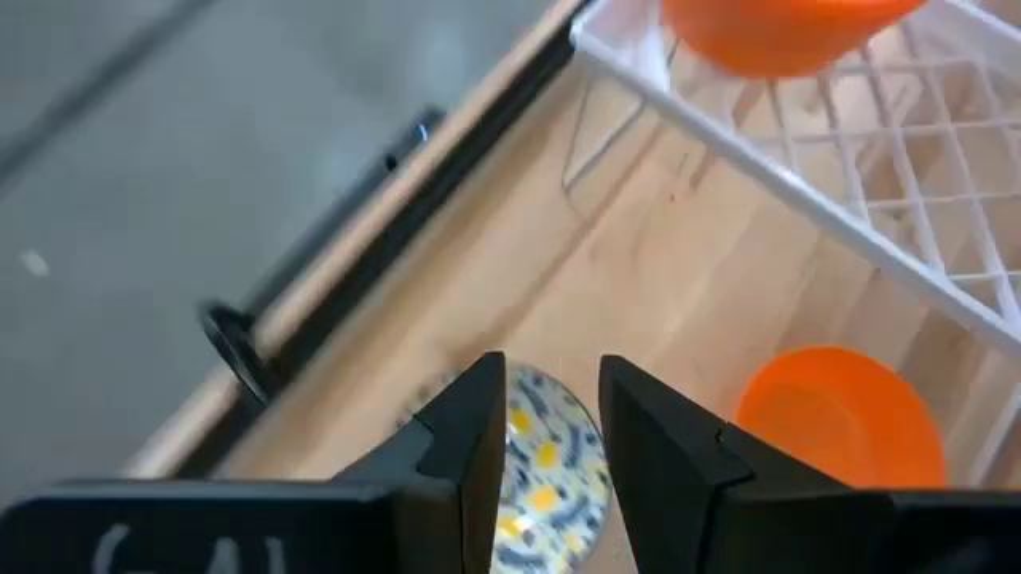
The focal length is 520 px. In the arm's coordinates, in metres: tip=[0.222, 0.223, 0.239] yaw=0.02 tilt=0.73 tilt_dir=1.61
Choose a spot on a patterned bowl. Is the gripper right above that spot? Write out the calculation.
Patterned bowl: at (554, 488)
Spot straight below the gripper: (539, 458)
Gap right in the picture ≈ 0.009 m
Gap up in the picture ≈ -0.018 m
Picture right, in the arm's axes = (cos(yaw), sin(yaw)) = (cos(0.02), sin(0.02)) = (1.000, 0.020)
Picture up, in the arm's axes = (-sin(yaw), cos(yaw)) = (-0.020, 1.000)
Move = gap right × picture right + gap up × picture up = 0.009 × (1.000, 0.020) + (-0.018) × (-0.020, 1.000) = (0.009, -0.018) m
New position = tip + move = (0.222, 0.223) + (0.009, -0.018) = (0.231, 0.205) m
Length of the move = √(0.009² + (-0.018)²) = 0.02012 m
Lined up (within 0.02 m)? 0.02012 ≥ 0.02, so no
